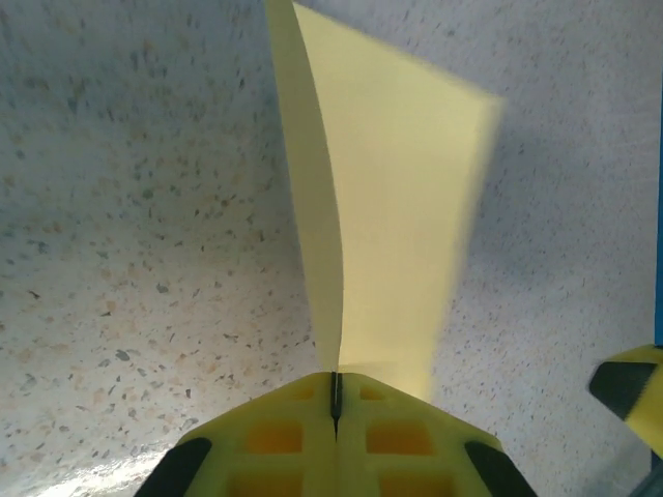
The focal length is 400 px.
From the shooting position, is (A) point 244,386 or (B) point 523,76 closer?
(A) point 244,386

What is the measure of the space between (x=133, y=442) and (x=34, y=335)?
0.05 meters

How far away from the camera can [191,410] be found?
0.515 feet

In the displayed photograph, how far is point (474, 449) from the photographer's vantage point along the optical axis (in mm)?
61

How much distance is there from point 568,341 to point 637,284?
0.566 feet

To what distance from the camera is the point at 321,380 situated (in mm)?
85

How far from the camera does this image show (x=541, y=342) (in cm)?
32.0

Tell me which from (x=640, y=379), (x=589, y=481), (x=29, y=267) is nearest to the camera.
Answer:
(x=29, y=267)

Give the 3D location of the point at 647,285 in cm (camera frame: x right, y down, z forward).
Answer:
(37.1, 4.4, 46.8)

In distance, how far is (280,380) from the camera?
0.18 m

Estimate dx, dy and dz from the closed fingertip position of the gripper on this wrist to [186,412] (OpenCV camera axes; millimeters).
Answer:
(-58, 30, 63)

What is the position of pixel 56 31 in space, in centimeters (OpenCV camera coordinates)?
(-8.8, -6.9, 12.8)

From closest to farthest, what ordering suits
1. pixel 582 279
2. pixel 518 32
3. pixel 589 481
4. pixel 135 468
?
pixel 135 468
pixel 518 32
pixel 582 279
pixel 589 481

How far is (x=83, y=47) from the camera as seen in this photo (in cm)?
13.2

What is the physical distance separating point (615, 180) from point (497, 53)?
0.737ft

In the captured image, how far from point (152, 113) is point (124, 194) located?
1.23 inches

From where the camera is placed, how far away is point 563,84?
32.8 centimetres

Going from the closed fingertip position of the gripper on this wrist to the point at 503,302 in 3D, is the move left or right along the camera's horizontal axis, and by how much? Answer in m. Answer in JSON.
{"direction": "right", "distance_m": 0.121}

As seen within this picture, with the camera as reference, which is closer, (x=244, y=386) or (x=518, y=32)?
(x=244, y=386)

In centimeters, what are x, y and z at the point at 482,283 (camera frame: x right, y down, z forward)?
(10.1, 2.4, 27.0)

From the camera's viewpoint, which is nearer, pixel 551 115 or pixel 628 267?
pixel 551 115

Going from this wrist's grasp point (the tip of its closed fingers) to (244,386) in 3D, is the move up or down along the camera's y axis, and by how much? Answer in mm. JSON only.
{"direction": "down", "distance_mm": 25}

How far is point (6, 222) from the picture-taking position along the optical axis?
122mm

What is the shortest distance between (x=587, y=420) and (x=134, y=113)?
0.45 m

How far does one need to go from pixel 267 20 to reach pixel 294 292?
4.67 inches

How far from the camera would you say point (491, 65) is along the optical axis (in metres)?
0.27

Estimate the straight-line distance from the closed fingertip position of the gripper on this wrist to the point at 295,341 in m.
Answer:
0.09
